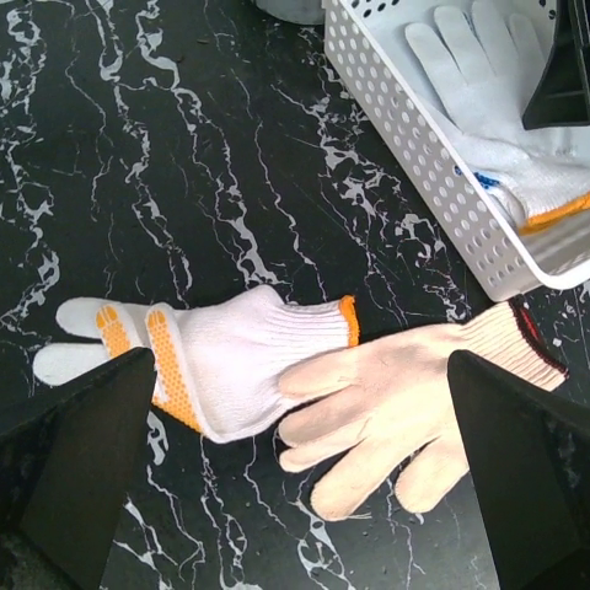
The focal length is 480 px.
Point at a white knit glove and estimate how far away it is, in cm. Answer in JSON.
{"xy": [223, 355], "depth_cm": 33.9}
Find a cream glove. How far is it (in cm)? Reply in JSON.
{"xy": [387, 406], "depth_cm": 33.1}
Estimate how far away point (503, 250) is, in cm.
31.6
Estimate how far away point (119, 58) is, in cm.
41.9
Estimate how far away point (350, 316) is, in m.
0.355
